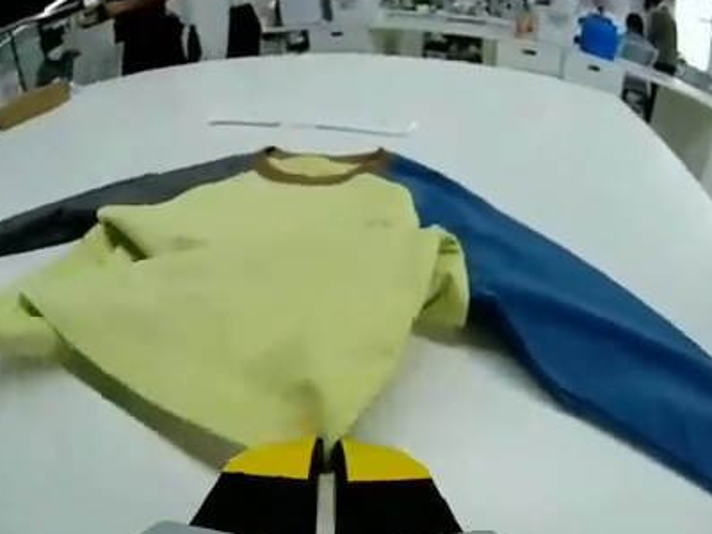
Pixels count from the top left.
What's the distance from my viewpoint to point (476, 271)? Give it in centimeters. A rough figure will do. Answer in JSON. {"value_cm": 23}
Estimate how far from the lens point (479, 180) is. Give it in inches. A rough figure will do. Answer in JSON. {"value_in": 14}
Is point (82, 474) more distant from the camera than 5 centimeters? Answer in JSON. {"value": true}
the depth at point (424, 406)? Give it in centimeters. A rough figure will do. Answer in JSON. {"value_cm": 17}
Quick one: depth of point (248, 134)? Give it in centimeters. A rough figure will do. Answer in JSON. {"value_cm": 46}
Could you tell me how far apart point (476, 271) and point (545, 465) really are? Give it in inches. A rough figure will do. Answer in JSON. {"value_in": 5}
